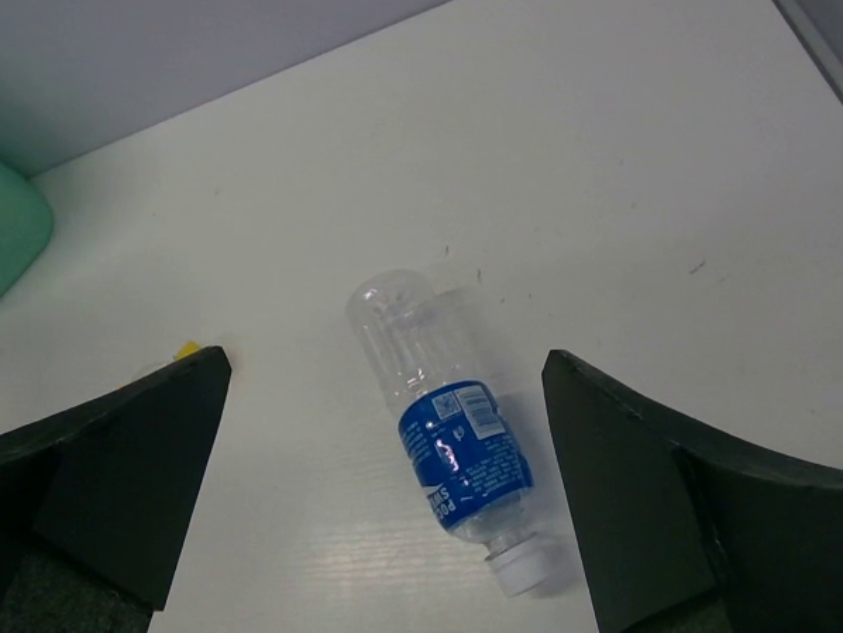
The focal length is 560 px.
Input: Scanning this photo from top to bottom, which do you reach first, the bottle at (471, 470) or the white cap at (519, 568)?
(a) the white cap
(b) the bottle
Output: b
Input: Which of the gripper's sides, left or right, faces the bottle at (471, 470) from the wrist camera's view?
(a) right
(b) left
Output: a
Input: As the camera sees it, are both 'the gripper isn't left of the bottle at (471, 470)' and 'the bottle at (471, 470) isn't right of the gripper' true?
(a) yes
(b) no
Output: b
